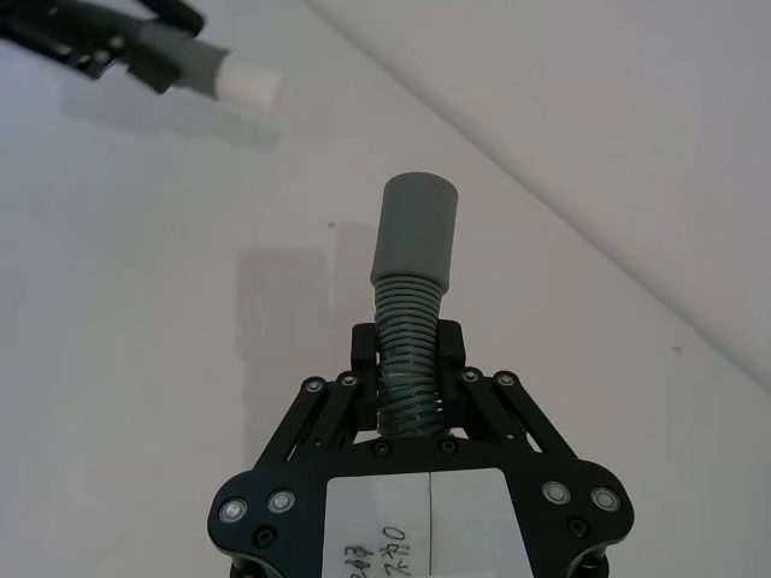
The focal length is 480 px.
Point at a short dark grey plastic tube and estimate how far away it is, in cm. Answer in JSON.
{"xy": [416, 229], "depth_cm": 16.5}
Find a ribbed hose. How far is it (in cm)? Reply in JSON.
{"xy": [407, 300], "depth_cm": 16.1}
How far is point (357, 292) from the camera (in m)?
0.289
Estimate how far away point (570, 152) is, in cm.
37.5
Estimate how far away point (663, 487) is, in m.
0.273
